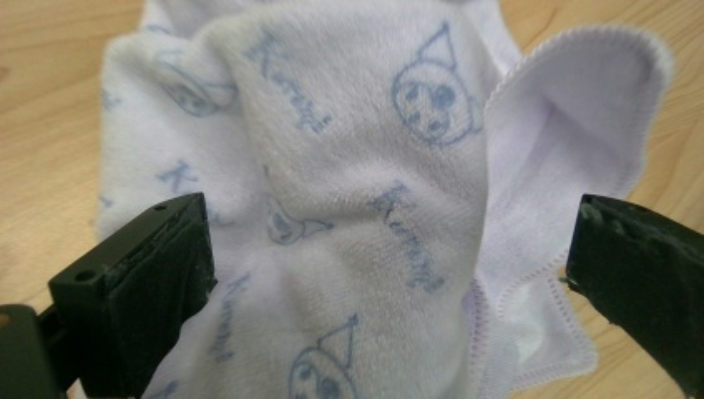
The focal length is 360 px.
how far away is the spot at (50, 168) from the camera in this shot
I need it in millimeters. Looks like 132 millimeters.
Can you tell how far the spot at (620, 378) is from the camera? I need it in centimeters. 18.4 centimeters or so.
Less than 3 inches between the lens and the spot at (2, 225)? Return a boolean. false
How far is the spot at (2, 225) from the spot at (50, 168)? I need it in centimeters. Roughly 2.4 centimeters.
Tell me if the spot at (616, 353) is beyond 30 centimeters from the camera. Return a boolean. false
